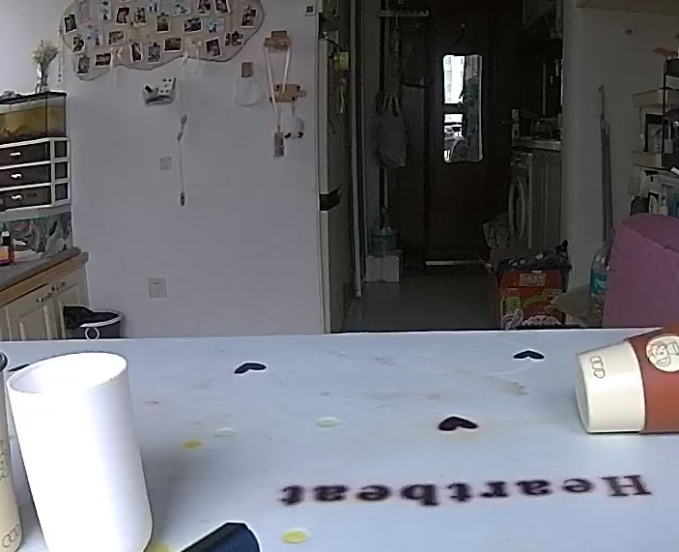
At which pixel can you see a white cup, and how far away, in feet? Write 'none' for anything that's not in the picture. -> x=82, y=460, 1.0 ft
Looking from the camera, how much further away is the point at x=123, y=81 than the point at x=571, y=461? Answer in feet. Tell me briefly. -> The front-to-back separation from the point at x=571, y=461 back to the point at x=123, y=81 is 7.9 ft.
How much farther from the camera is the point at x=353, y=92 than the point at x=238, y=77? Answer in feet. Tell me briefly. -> The difference in camera distance, the point at x=353, y=92 minus the point at x=238, y=77, is 2.9 ft.
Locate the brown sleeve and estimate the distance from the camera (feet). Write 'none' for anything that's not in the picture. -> x=660, y=378, 1.3 ft
